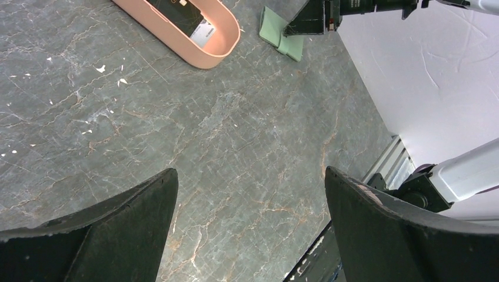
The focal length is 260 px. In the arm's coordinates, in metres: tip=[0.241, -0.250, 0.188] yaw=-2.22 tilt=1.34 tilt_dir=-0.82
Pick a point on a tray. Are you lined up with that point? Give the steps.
Tray: at (221, 46)
Going straight down, the gripper lands at: (159, 209)
Offset right in the picture ≈ 0.055 m
Offset up in the picture ≈ 0.252 m
Picture right, in the arm's axes = (cos(yaw), sin(yaw)) = (cos(-2.22), sin(-2.22)) = (-0.605, -0.797)
Picture up, in the arm's axes = (-sin(yaw), cos(yaw)) = (0.797, -0.605)
Move = offset right × picture right + offset up × picture up = 0.055 × (-0.605, -0.797) + 0.252 × (0.797, -0.605) = (0.168, -0.196) m
Target = tip + move = (0.241, -0.250) + (0.168, -0.196) = (0.409, -0.446) m
Distance to move = √(0.168² + (-0.196)²) = 0.258 m
Lined up (within 0.02 m)? 0.258 ≥ 0.02, so no
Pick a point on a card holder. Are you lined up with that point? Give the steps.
Card holder: at (282, 32)
Going straight down, the gripper lands at: (159, 209)
Offset right in the picture ≈ 0.181 m
Offset up in the picture ≈ 0.349 m
Picture right, in the arm's axes = (cos(yaw), sin(yaw)) = (cos(-2.22), sin(-2.22)) = (-0.605, -0.797)
Picture up, in the arm's axes = (-sin(yaw), cos(yaw)) = (0.797, -0.605)
Move = offset right × picture right + offset up × picture up = 0.181 × (-0.605, -0.797) + 0.349 × (0.797, -0.605) = (0.169, -0.355) m
Target = tip + move = (0.241, -0.250) + (0.169, -0.355) = (0.410, -0.605) m
Distance to move = √(0.169² + (-0.355)²) = 0.393 m
Lined up (within 0.02 m)? 0.393 ≥ 0.02, so no
